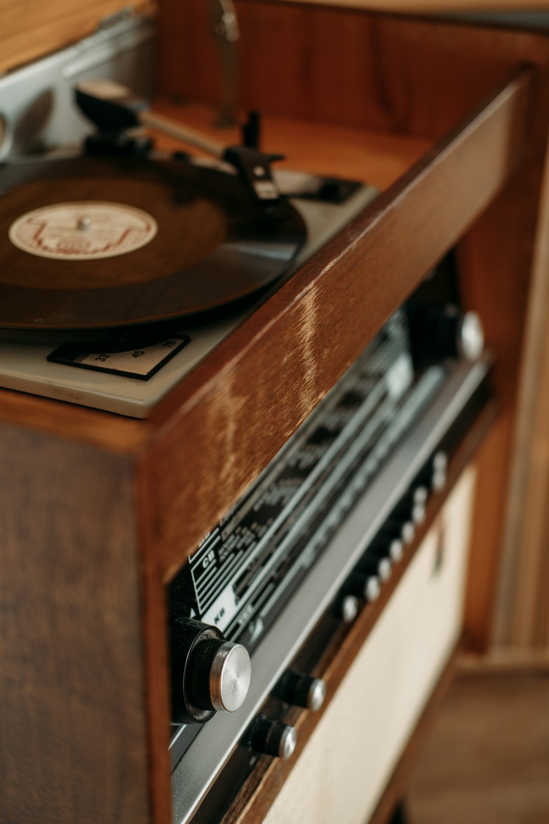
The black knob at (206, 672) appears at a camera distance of 74.9 cm.
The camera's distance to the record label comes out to 87.4 cm.
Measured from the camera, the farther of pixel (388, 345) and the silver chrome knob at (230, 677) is pixel (388, 345).
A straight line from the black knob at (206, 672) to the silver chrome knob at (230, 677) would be 1.3 cm long.
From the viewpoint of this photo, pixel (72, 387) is 74.5 cm away.
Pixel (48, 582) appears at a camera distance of 66.1 cm.
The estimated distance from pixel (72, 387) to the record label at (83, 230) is 16.3 cm.
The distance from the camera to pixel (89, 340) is 76.2 cm.
